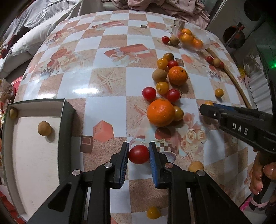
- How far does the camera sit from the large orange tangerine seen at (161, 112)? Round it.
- 5 inches
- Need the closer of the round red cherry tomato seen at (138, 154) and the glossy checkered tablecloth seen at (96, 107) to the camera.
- the round red cherry tomato
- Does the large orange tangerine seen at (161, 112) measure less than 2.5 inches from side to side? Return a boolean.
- true
